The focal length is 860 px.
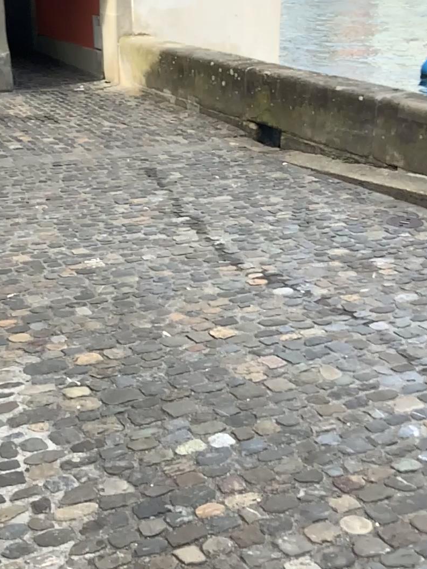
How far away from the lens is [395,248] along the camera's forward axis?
4701 mm

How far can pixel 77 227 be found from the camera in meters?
4.81

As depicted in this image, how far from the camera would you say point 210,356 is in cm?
336

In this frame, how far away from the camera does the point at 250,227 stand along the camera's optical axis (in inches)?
196

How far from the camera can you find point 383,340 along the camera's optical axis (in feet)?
11.7

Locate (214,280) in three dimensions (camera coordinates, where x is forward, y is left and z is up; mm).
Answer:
(4149, -5, 22)

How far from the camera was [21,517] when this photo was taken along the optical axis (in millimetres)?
2376

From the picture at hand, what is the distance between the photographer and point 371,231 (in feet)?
16.3

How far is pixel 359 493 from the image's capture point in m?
2.53

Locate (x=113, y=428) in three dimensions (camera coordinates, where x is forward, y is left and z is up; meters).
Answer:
(2.83, 0.33, -0.48)

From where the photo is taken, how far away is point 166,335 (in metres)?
3.52

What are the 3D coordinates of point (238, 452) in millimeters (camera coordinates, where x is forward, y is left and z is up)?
(2726, -80, -535)
